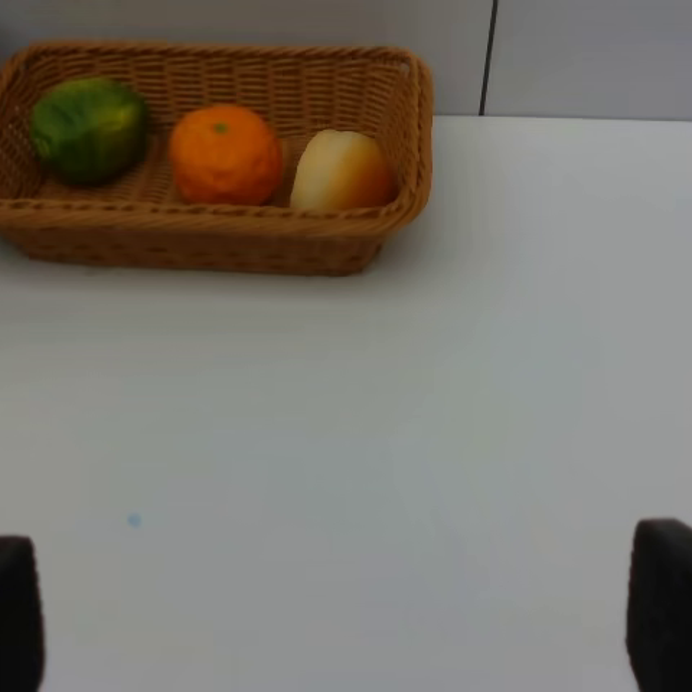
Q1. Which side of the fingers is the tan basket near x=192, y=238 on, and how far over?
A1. 0.069 meters to the left

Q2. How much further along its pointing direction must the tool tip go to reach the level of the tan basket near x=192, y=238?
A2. 0.405 meters

